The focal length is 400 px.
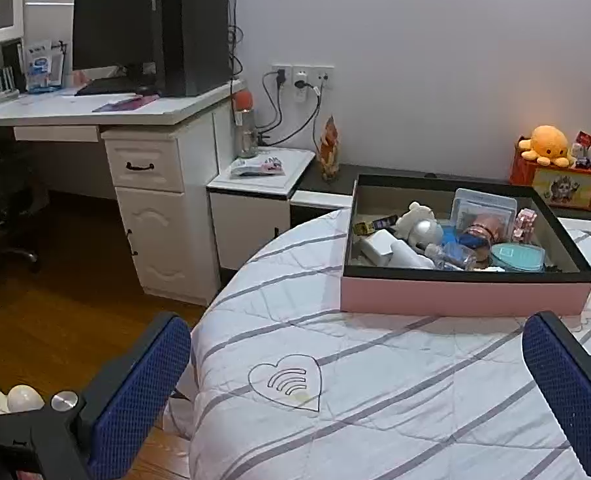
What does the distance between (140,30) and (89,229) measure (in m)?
1.084

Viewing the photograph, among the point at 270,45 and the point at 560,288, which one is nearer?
the point at 560,288

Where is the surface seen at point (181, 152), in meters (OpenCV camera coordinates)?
(-0.355, -0.260, 1.187)

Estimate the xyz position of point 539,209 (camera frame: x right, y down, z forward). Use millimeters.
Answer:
(353, -38, 509)

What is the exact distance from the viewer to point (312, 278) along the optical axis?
465mm

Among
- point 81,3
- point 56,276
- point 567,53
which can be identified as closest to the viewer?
point 567,53

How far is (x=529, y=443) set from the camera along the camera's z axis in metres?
0.256

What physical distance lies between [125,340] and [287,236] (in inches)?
41.37

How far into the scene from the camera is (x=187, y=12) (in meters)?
1.130

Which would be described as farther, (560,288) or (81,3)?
(81,3)

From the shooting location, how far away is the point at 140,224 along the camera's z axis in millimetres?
1348

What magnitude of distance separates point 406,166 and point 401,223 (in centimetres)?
110.8

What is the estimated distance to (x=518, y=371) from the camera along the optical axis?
0.323 m

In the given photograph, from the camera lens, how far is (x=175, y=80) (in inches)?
49.36

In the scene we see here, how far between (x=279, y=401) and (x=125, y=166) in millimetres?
1125

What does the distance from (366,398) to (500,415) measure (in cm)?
11.7

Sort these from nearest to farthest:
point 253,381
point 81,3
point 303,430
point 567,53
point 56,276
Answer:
1. point 303,430
2. point 253,381
3. point 567,53
4. point 81,3
5. point 56,276

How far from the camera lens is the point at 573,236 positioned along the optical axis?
19.94 inches

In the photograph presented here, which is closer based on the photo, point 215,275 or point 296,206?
point 296,206

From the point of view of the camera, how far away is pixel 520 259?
414 millimetres

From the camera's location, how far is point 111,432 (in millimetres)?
72

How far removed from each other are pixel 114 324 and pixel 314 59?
4.118 feet

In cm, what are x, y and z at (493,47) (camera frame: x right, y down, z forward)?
(70.4, -69.3, 120.6)
